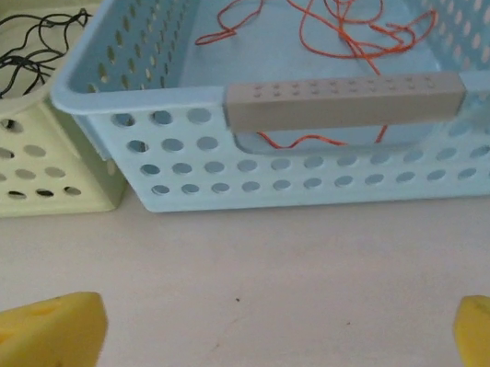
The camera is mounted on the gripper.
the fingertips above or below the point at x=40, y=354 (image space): above
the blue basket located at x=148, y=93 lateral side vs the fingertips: left
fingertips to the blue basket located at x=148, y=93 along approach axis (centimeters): 5.5
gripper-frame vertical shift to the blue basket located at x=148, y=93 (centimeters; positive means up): 4.4
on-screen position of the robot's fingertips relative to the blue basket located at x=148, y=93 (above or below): below
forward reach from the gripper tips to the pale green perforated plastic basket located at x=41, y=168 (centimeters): 8.0
